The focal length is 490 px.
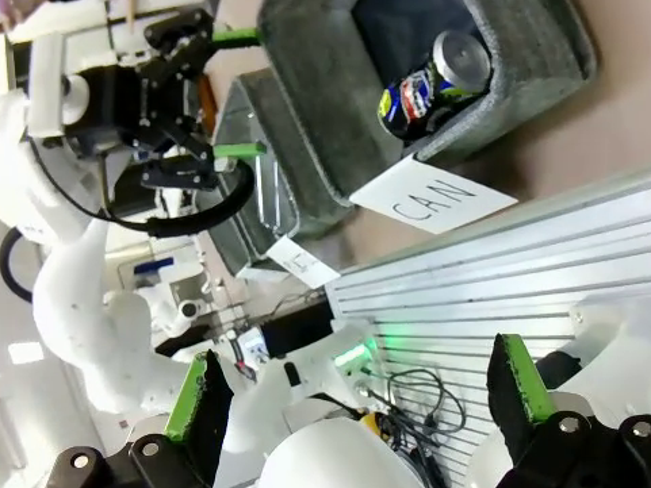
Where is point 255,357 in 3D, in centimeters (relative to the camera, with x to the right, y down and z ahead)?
(-31.1, 50.0, 212.2)

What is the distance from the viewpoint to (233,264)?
1.16 meters

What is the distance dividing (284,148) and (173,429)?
0.51 meters

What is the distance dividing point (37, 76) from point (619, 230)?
1.418 ft

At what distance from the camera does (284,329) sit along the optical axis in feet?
6.83

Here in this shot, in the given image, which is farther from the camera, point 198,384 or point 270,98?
point 270,98

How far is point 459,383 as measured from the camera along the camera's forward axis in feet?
2.59

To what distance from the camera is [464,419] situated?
0.80 m

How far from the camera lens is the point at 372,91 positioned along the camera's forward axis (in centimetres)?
49.0

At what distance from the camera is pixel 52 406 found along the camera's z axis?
4.11 m

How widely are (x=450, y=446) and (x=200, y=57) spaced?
81.4cm

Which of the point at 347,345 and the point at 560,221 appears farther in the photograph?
the point at 347,345

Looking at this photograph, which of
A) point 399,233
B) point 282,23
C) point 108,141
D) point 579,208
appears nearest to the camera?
point 579,208

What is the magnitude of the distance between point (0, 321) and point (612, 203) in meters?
4.57

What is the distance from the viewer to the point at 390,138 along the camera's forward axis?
0.49 m

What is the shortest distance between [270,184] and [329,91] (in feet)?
1.26

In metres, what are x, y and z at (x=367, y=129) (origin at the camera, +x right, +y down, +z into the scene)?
(0.044, -0.120, 0.506)

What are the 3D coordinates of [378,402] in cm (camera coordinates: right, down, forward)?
(11.8, 35.8, 107.5)

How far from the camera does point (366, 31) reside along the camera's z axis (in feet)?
1.57

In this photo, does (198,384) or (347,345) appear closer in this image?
(198,384)

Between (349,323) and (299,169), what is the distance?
604 millimetres

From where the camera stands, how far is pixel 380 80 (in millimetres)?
483

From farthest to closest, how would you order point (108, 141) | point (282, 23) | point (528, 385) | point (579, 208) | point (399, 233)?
1. point (399, 233)
2. point (282, 23)
3. point (108, 141)
4. point (579, 208)
5. point (528, 385)
